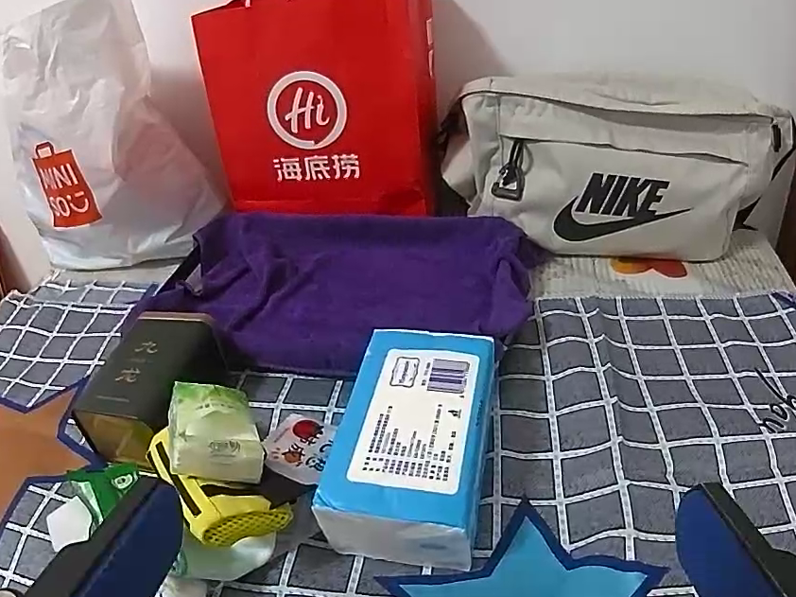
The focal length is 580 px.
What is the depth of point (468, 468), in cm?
32.8
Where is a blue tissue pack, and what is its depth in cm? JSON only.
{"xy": [399, 490], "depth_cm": 31.5}
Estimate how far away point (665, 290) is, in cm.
54.8
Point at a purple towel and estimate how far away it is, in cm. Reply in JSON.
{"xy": [294, 293], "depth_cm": 56.3}
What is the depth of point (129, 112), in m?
0.522
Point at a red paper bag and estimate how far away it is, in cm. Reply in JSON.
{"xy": [320, 80], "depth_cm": 53.7}
